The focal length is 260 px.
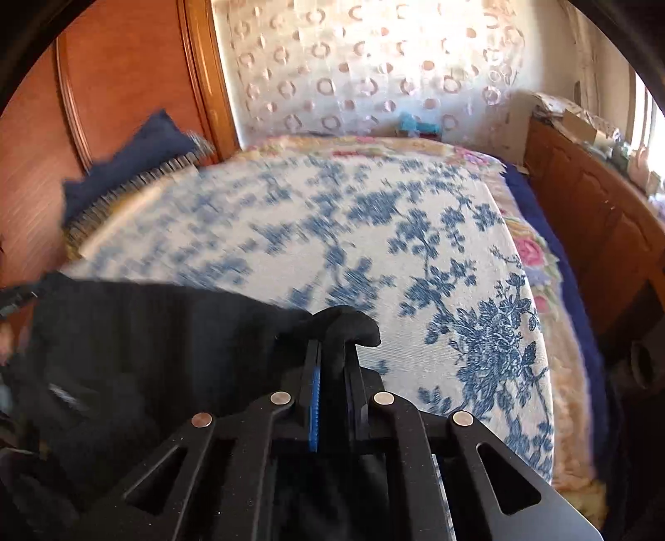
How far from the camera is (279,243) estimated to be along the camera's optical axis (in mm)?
220

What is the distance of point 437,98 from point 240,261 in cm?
196.7

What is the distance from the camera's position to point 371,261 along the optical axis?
0.195m

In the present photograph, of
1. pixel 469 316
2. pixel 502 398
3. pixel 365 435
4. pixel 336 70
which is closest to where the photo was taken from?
pixel 365 435

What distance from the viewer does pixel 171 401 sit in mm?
121

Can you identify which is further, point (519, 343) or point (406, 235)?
point (406, 235)

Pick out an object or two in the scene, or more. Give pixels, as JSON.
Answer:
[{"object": "low wooden cabinet", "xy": [603, 208]}]

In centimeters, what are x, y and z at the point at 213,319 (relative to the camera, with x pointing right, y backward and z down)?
(-7.2, -14.8, 2.0)

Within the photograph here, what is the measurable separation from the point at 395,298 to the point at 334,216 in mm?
107

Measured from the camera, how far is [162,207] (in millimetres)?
315

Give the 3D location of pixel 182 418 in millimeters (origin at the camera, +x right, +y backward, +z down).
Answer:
(-84, -116, 74)

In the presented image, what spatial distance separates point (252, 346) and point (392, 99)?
2.025m

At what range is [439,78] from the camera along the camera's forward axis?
4.180ft

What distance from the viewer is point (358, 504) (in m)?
0.084

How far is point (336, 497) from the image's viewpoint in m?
0.087

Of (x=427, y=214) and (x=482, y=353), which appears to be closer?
(x=482, y=353)

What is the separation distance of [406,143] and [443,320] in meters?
1.223

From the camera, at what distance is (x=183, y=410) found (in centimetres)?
11.9
